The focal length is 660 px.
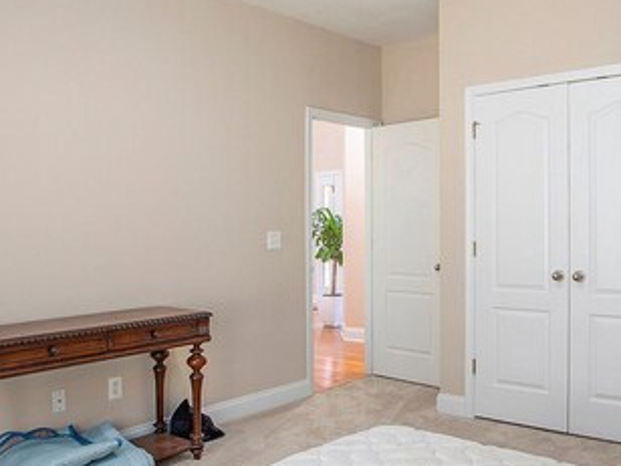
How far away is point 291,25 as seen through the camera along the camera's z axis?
4.75m

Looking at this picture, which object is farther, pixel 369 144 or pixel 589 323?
pixel 369 144

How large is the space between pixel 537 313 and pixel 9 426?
2.93m

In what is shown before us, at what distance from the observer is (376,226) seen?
5.48 meters

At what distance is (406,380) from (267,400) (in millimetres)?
1264

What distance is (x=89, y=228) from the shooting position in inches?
144

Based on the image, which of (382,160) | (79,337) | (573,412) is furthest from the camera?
(382,160)

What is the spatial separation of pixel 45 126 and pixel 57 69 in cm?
31

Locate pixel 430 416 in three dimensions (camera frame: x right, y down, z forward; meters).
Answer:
(0.80, 1.21, 4.29)

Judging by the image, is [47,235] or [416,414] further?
[416,414]

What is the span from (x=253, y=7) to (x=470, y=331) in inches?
103

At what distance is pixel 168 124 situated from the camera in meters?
4.04

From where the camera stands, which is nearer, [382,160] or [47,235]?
[47,235]

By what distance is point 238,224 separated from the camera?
444 centimetres

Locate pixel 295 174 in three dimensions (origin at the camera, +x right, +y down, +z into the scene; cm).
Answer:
(-10, -42, 480)

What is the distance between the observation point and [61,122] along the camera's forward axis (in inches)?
140

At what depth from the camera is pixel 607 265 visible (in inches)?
142

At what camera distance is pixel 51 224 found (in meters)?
3.51

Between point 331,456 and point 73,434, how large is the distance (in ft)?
6.14

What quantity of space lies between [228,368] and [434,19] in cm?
286

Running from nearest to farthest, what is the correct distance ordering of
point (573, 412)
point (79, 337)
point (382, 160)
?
point (79, 337) < point (573, 412) < point (382, 160)

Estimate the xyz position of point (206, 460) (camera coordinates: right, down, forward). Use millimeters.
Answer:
(-547, 1226, 3616)

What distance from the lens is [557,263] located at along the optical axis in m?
3.81
